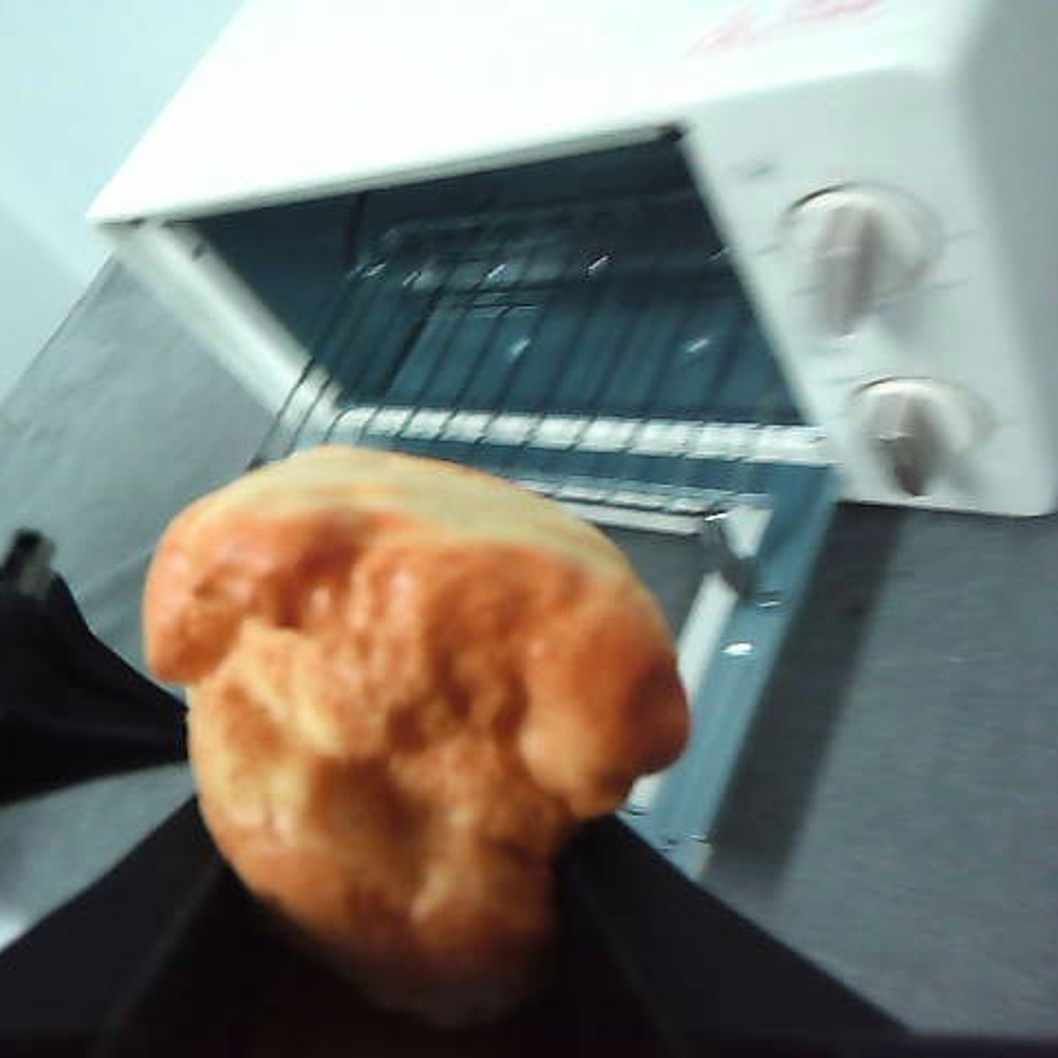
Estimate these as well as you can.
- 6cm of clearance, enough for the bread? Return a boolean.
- true
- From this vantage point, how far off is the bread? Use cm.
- 8.0cm
